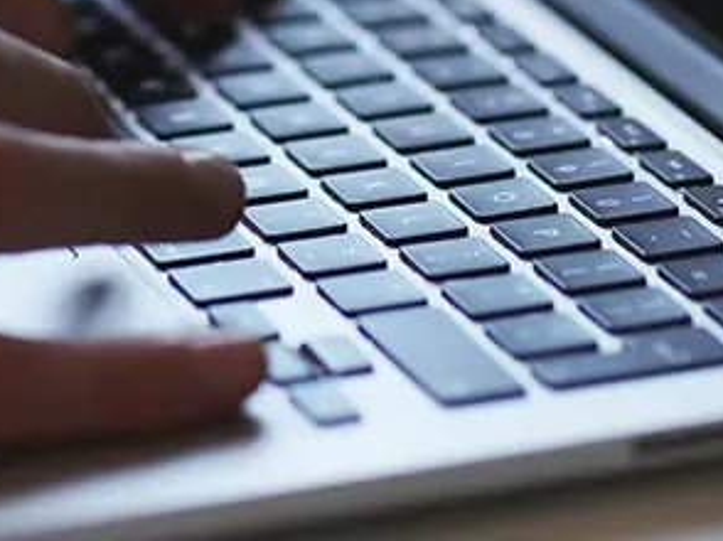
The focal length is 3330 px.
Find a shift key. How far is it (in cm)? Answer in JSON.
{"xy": [441, 357], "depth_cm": 58.1}
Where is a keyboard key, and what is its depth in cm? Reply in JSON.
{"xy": [638, 360], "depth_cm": 58.1}
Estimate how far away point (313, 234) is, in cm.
62.7
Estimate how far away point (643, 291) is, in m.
0.604
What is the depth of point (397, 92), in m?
0.694
